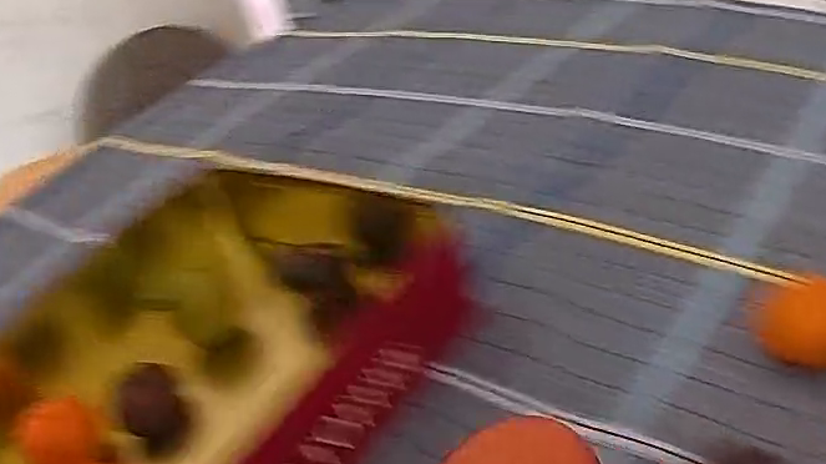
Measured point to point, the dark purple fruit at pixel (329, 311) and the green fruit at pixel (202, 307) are 2.4 in apart.
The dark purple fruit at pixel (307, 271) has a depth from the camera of 13.3 in.
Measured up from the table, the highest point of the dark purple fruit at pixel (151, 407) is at 0.9 in.
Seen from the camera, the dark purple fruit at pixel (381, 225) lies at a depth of 13.4 in.
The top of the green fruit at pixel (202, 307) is 1.3 in above the table.
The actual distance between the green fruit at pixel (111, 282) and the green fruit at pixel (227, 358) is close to 3.2 in.
